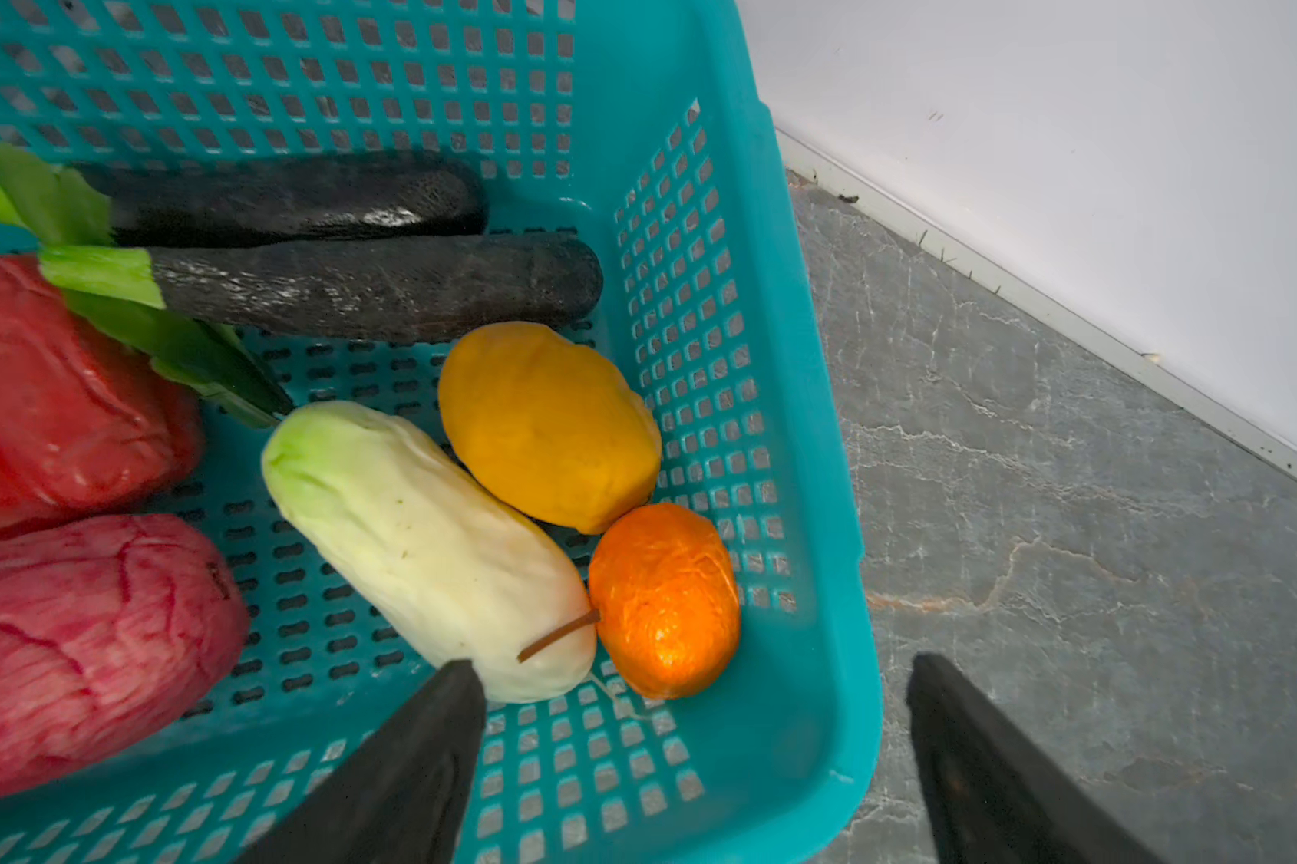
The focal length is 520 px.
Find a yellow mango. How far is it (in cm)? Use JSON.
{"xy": [549, 427], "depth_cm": 17.3}
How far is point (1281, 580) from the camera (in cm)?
35.4
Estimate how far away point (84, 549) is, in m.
0.142
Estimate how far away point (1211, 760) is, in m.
0.308
